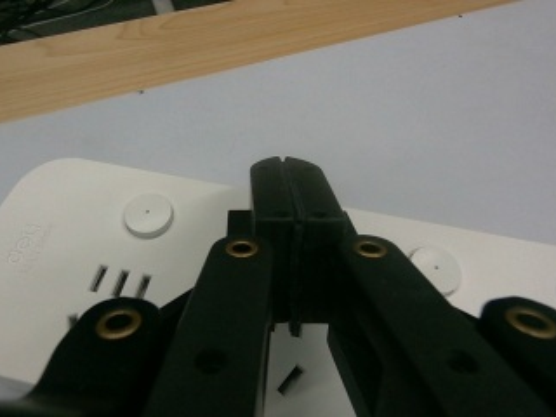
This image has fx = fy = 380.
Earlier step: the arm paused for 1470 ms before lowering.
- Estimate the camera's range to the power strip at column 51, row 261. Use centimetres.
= 10.0
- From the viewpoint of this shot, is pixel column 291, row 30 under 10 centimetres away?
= no
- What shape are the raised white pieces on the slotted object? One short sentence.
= They are round.
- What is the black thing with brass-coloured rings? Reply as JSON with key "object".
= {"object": "robot gripper"}
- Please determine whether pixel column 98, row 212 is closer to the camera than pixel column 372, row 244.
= no
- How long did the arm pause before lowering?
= 1470 ms
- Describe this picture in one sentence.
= A black gripper with its fingers together is over a white slotted object, which looks like a power strip, on a pale surface with a wooden edge.
